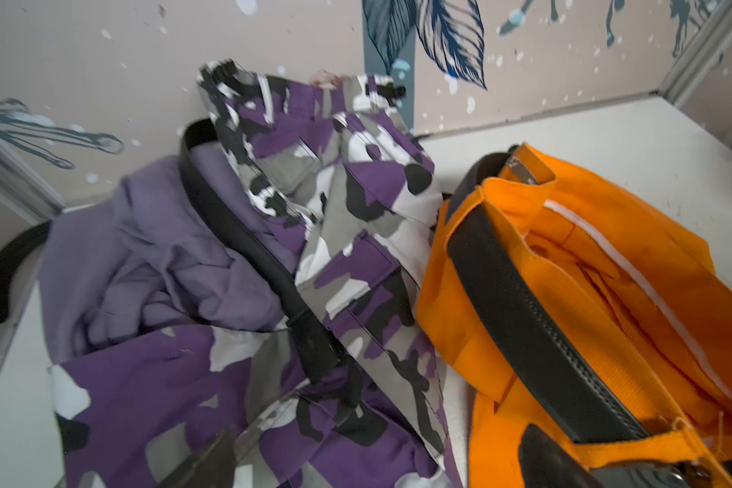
From the wrist camera, does the dark strap seen at (550, 366) show up left or right of the gripper?
right

How much reach is still needed along the approach axis to get level with the dark strap seen at (550, 366) (m)? Number only.
0.054

